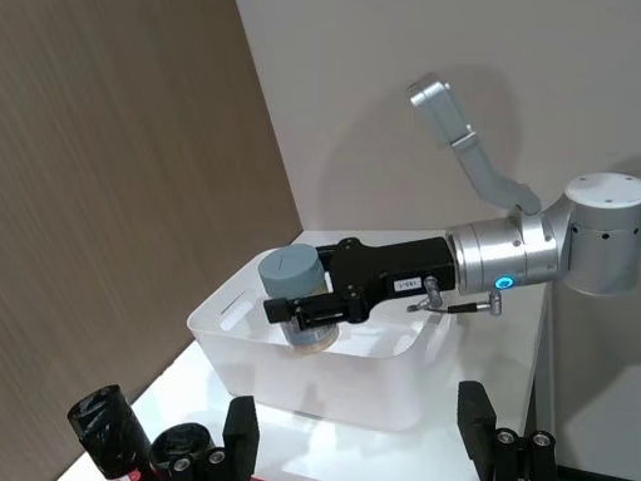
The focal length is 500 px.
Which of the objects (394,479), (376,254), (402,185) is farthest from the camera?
(402,185)

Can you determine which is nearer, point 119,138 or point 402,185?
point 119,138

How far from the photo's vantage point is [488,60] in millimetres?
705

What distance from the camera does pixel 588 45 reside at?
64.0cm

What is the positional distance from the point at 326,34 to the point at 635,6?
0.43m

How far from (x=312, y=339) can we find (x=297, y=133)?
1.878ft

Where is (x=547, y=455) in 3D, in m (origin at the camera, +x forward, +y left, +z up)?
(0.151, -0.071, -0.067)

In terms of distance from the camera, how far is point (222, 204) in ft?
2.73

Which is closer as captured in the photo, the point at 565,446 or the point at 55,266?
the point at 55,266

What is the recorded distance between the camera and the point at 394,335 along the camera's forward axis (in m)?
0.68

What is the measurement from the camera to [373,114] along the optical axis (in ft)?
2.73

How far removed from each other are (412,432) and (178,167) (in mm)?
496

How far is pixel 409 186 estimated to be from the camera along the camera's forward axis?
0.87 meters

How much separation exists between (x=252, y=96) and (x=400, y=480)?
0.67 metres

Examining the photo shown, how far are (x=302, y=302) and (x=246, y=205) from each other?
529mm

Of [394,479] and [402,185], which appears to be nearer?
[394,479]

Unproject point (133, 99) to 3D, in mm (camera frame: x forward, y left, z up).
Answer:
(676, 253, 190)

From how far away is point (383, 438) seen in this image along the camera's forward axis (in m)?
0.53

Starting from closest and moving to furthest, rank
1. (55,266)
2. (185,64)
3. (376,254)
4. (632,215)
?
(632,215) → (376,254) → (55,266) → (185,64)

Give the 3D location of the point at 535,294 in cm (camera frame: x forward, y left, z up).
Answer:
(68.7, -30.3, -7.6)

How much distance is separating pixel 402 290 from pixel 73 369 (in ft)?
1.47

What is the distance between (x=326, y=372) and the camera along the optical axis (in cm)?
51.2

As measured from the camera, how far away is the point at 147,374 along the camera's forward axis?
0.71m
